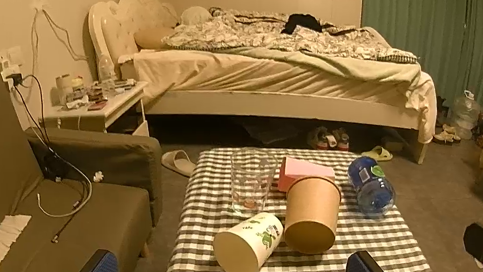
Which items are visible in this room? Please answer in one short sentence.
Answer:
The room contains a bed, a sofa, a bedside table, a curtain, some footwear, and a cloth-covered table holding cups, a bottle and a pink box-like object.
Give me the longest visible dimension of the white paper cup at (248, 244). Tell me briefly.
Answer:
Somewhere around 10.0 centimetres.
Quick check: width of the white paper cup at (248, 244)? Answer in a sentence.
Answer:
I'd say 5.9 centimetres.
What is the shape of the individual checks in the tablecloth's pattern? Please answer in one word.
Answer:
Square
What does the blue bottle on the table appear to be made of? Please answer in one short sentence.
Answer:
The blue bottle appears to be made of plastic.
